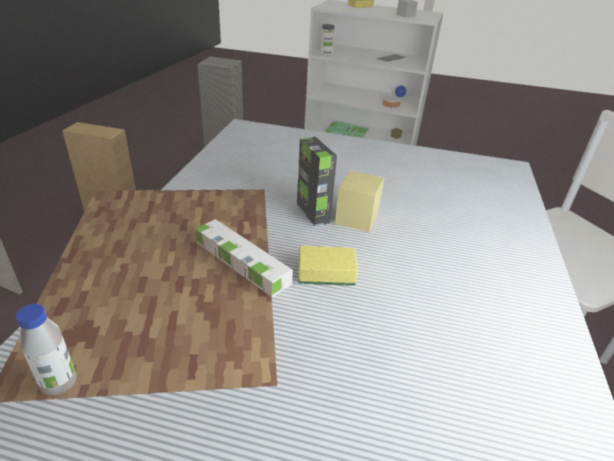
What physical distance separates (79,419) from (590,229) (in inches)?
67.54

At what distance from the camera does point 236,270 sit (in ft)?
2.703

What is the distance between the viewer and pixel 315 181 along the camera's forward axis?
0.910 meters

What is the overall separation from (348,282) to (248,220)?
0.277m

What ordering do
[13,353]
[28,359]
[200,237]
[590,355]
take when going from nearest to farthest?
1. [28,359]
2. [13,353]
3. [590,355]
4. [200,237]

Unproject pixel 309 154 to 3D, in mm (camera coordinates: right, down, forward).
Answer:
(5, -150, 906)

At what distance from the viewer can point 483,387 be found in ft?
2.138

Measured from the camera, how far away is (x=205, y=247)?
2.868 feet

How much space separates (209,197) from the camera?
1.032 meters

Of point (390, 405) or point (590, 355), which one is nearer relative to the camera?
point (390, 405)

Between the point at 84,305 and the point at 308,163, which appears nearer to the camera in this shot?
the point at 84,305

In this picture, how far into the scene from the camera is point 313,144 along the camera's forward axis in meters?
0.916

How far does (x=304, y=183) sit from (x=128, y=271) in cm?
38.6

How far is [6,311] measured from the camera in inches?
70.45

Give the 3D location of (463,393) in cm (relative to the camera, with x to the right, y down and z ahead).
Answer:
(22.0, 22.9, 64.2)

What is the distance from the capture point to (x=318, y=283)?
2.655 ft

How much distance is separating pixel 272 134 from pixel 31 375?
90.2cm
